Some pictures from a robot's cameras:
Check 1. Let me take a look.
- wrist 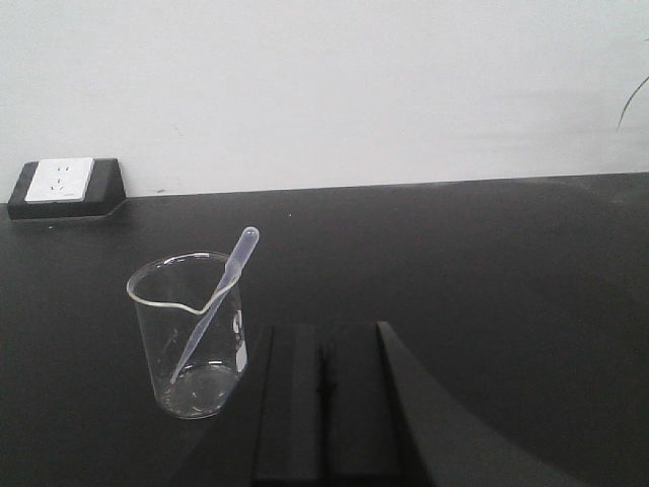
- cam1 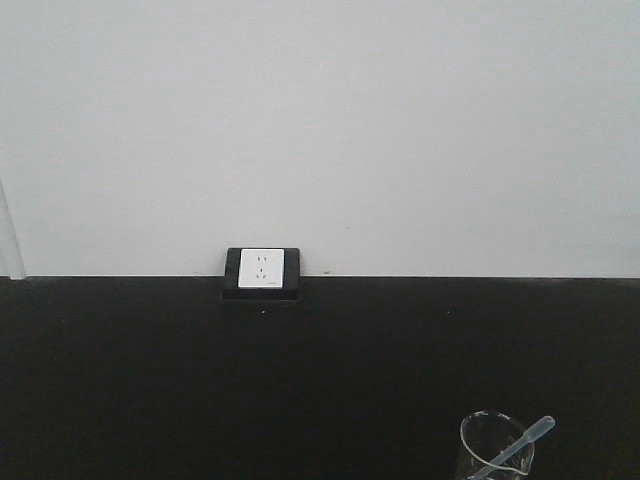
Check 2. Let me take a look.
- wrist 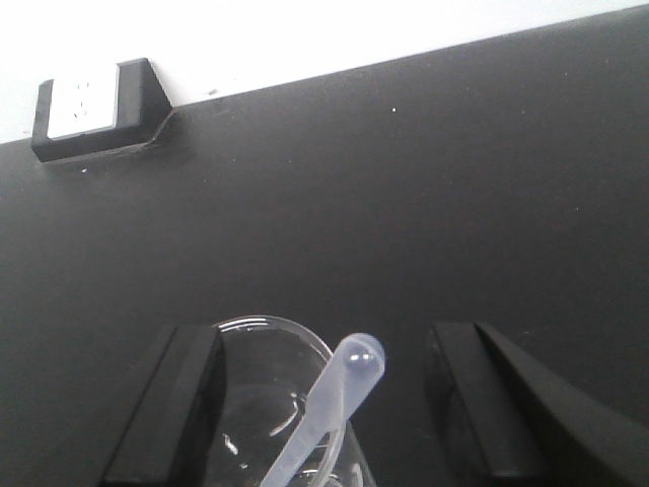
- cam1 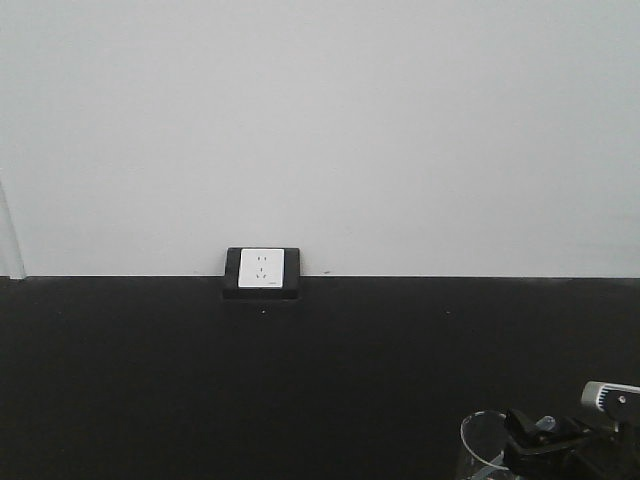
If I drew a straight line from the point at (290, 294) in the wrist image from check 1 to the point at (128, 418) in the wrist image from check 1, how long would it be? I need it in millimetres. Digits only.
197
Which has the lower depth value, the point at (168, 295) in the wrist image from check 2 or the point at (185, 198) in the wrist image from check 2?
point at (168, 295) in the wrist image from check 2
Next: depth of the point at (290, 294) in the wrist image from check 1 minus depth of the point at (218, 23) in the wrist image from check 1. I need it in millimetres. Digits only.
-229
